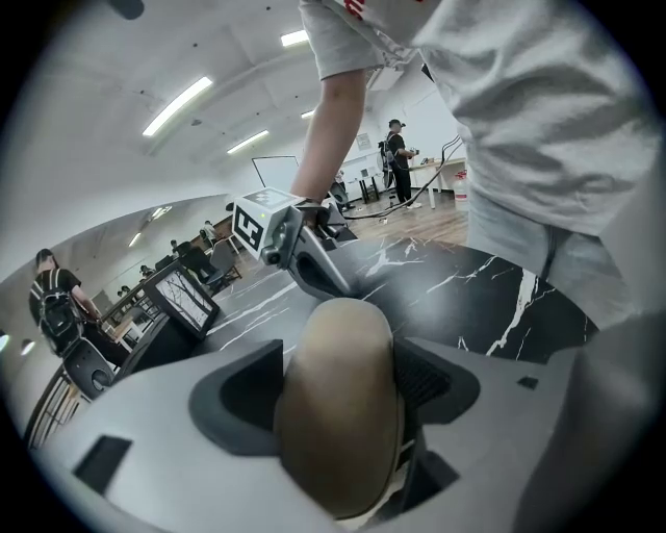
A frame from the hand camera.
| the surface at [260, 294] observed depth | 323 millimetres |
| depth to the surface at [257, 243] | 198 millimetres |
| the surface at [197, 198] depth from viewpoint | 3486 millimetres |
| estimated depth of the surface at [404, 260] | 252 millimetres |
| the surface at [406, 134] depth | 3138 millimetres |
| front-most of the surface at [370, 341], the surface at [302, 169] | the surface at [370, 341] |
| the surface at [370, 341] to the surface at [406, 134] straight line | 4865 millimetres |
